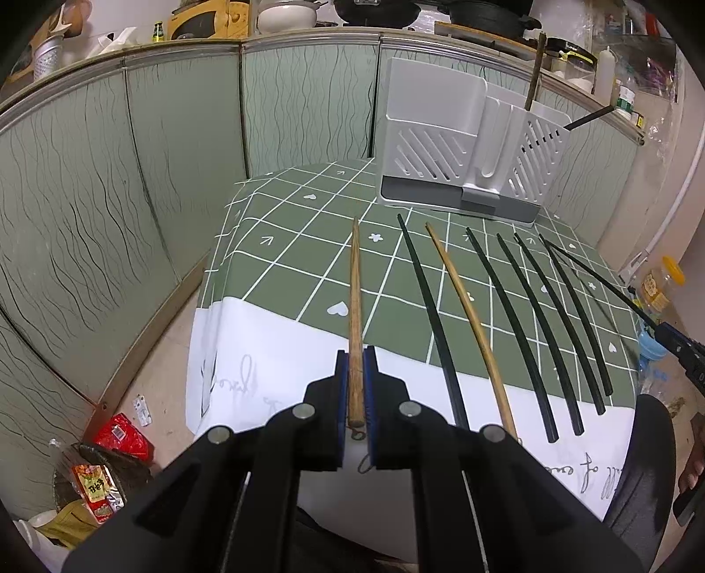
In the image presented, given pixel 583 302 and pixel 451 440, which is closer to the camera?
pixel 451 440

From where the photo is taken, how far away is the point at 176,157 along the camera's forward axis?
1.746 ft

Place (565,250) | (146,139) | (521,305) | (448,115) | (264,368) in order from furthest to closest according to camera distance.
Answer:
(146,139) → (565,250) → (448,115) → (521,305) → (264,368)

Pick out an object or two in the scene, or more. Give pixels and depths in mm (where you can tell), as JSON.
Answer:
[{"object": "white slatted utensil holder", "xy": [463, 168], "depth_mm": 275}, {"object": "brown wooden chopstick", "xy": [355, 300]}]

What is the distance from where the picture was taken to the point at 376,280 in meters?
0.224

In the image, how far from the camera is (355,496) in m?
0.114

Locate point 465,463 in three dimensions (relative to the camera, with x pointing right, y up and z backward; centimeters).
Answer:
(3.3, -4.9, -6.3)

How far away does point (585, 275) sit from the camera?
10.39 inches

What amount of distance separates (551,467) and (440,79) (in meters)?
0.364

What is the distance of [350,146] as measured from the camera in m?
0.736

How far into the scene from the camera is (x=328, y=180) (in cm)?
35.8

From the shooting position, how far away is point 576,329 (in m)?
0.200

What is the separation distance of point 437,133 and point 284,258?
0.209 m

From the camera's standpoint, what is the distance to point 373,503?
112mm

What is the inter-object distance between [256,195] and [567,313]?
0.378 meters

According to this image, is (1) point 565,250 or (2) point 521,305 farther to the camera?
(1) point 565,250

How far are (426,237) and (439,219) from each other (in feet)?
0.166

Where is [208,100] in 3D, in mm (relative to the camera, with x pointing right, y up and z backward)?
(-415, 553, -545)
